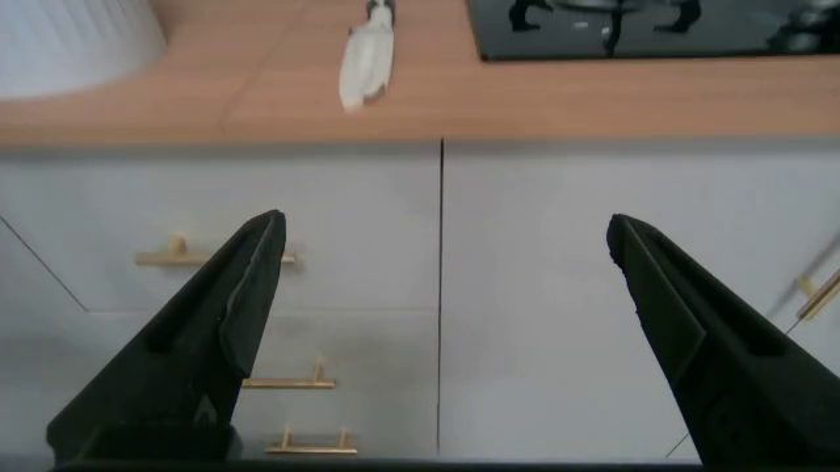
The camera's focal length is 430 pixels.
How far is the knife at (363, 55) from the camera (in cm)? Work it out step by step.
Real size: about 4.0 cm
Edges: (344, 53), (392, 59)
Apparent size = sqrt((392 - 344)^2 + (59 - 53)^2) = 48 px
Depth = focal length * real size / apparent size = 430 * 4.0 / 48 = 35.8 cm
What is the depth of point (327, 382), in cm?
59.2
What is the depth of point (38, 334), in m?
0.533
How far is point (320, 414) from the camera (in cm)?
70.2
